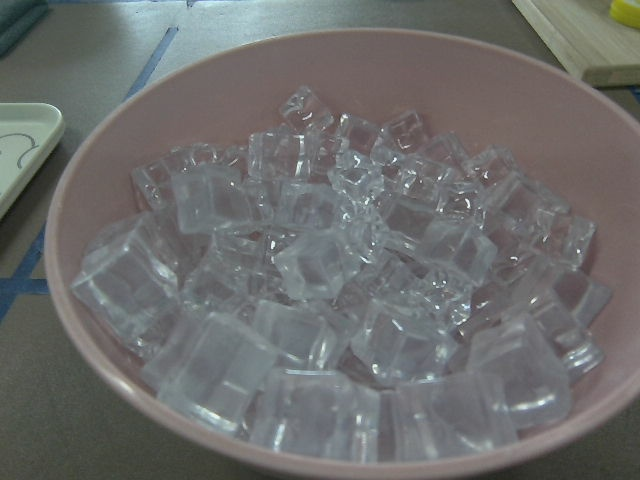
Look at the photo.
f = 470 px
camera to the spot at pixel x=166, y=116 distance pls
[A] 9.8cm [B] 20.1cm
[B] 20.1cm
What depth would a depth sensor at the camera report for the spot at pixel x=146, y=320?
[A] 7.6cm [B] 3.9cm [C] 29.2cm [D] 14.9cm
[D] 14.9cm
distance the spot at pixel x=146, y=320 and the spot at pixel x=557, y=251
[A] 8.9cm [B] 15.1cm
[B] 15.1cm
Need depth of the spot at pixel x=557, y=251 from the camera.
[A] 33.4cm [B] 17.9cm [C] 9.6cm
[B] 17.9cm
Now determine: the spot at pixel x=291, y=352 or the spot at pixel x=113, y=216, which is farther from the camera?
[A] the spot at pixel x=113, y=216 [B] the spot at pixel x=291, y=352
[A] the spot at pixel x=113, y=216
